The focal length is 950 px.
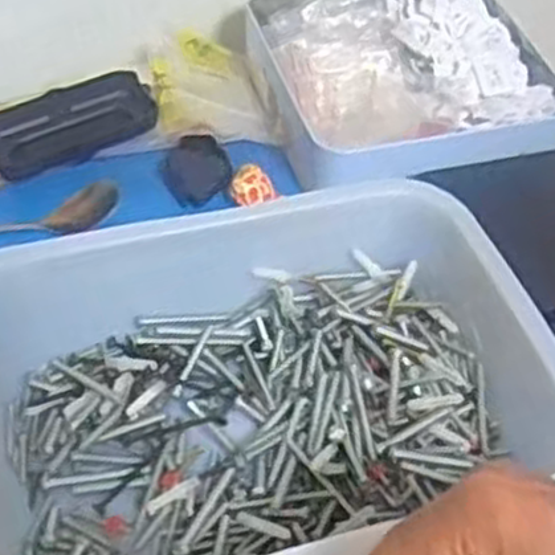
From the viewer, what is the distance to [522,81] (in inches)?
25.42

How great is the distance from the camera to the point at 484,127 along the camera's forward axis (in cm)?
62.4

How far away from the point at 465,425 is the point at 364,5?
0.345 meters

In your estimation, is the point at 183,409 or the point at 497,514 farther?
the point at 183,409

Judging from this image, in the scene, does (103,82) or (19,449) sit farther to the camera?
(103,82)

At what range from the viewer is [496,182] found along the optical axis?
2.011 feet

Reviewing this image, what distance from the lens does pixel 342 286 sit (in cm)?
54.4

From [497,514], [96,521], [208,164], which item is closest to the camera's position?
[497,514]

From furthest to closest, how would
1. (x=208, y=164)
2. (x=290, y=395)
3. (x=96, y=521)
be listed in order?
(x=208, y=164), (x=290, y=395), (x=96, y=521)

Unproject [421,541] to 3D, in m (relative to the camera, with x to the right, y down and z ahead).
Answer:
(0.049, 0.089, 0.324)

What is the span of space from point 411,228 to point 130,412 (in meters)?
0.185

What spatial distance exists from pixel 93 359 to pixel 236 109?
0.774 ft

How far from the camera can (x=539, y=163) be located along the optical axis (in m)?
0.604

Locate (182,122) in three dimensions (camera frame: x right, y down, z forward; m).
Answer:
(-0.064, -0.104, 0.635)

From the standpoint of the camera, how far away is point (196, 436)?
49.0 centimetres

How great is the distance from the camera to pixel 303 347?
0.523 metres

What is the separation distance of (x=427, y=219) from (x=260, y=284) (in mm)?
101

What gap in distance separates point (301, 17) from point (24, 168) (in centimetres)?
22.5

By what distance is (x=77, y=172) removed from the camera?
0.620 m

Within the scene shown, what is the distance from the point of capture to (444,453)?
0.479 metres

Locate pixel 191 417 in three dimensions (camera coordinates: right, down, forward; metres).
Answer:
(-0.044, 0.073, 0.497)

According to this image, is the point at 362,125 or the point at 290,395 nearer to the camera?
the point at 290,395

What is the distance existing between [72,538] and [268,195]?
24.7 centimetres
